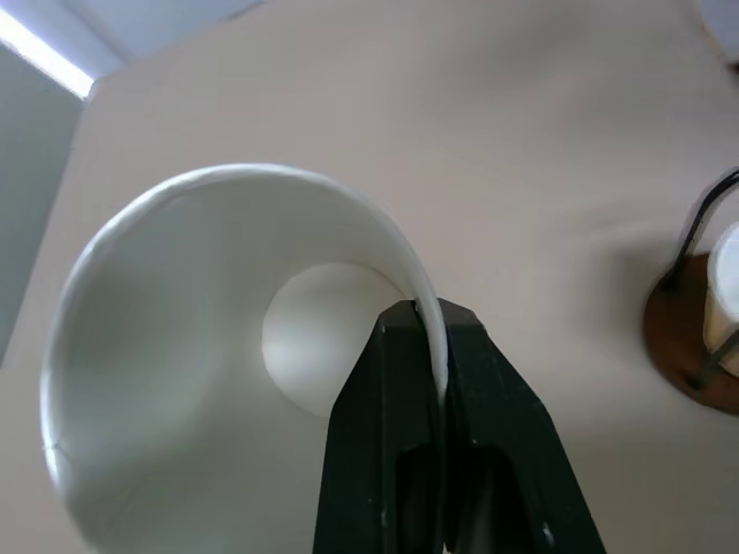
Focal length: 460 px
The distance between the lens and the spot at (711, 391) is 250 millimeters.
The distance between the lens and the spot at (580, 352) is 300 millimeters.
The distance between the lens and the spot at (682, 257) is 277 millimeters.
The distance between the lens and the spot at (626, 394) is 282 millimeters.
The distance between the lens and the spot at (95, 272) is 73 millimeters.
The distance between the lens and the spot at (125, 59) is 802 millimeters.
